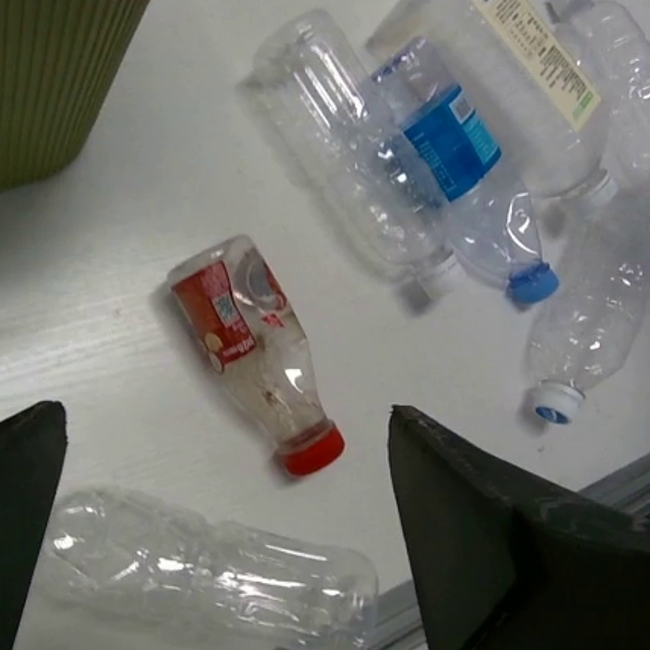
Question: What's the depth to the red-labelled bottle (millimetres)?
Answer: 342 mm

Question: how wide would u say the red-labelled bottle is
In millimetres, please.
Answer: 60 mm

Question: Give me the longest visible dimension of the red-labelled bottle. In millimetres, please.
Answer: 145 mm

